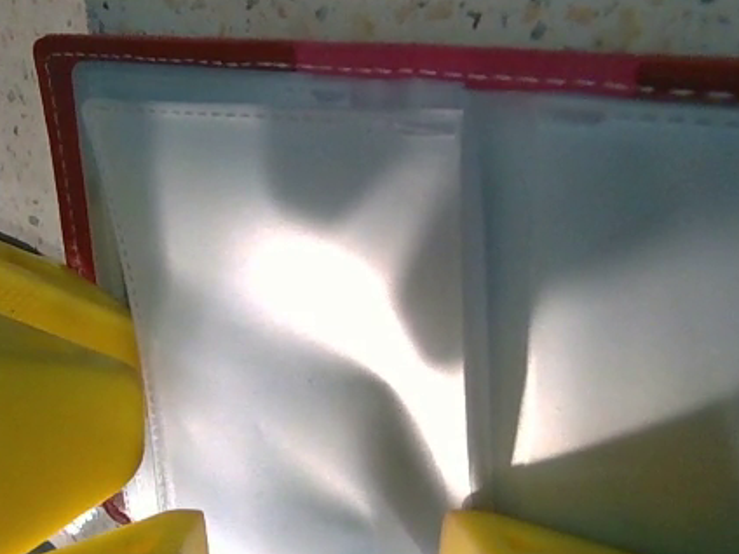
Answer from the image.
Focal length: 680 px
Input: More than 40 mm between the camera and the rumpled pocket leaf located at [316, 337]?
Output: yes
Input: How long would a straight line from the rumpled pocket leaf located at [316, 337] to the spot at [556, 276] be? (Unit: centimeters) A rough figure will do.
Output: Best guess: 4 cm.
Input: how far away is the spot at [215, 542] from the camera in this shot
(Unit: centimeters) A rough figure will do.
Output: 13 cm, roughly.
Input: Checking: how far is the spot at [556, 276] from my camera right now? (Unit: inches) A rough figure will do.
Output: Its depth is about 3 in.
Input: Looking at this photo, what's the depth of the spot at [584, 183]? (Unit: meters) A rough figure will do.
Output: 0.07 m, roughly.
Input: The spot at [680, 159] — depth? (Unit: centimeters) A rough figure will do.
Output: Somewhere near 6 cm.
